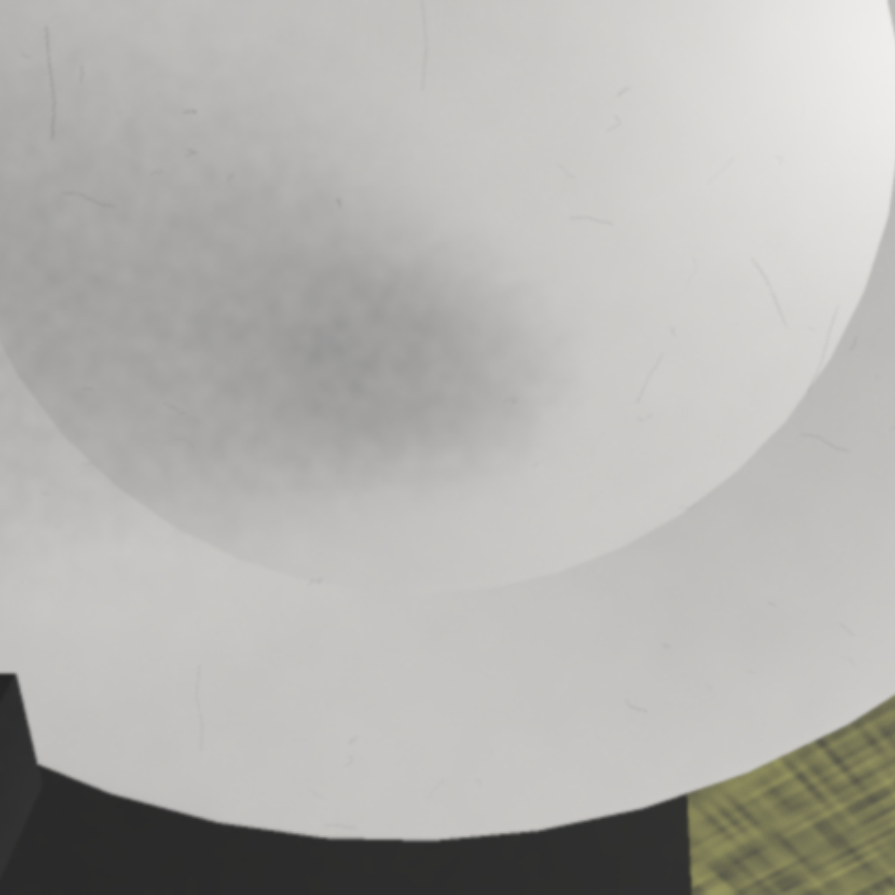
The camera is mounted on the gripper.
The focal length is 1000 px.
Am I, at my fingertips, closer than 1 inch to the plate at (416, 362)?
=> no
Find how much the point at (271, 99) is above or below the end effector axis, per the wrist camera. (in inches) Positive means down.
=> -2.2
Determine if the end effector, advanced 5.7 inches along its pointing direction, would still be short of the point at (271, 99).
=> no
What is the depth gap between the gripper fingertips and the point at (468, 523), along the approach direction only in inches?
=> 3.0
Lateral offset, tool tip to the point at (271, 99) in inches? Count left as positive.
=> 1.1
